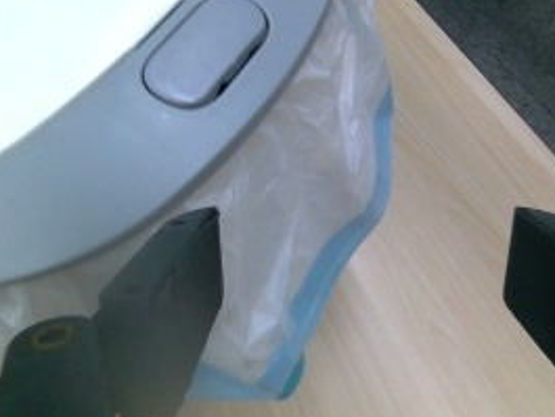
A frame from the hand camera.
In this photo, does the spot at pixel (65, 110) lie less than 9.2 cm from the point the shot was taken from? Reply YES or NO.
NO

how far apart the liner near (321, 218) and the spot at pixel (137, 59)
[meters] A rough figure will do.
0.09 m

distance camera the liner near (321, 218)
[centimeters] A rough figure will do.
18 cm

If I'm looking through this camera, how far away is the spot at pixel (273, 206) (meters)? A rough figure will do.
0.15 m

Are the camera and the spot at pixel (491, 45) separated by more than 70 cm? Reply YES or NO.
YES

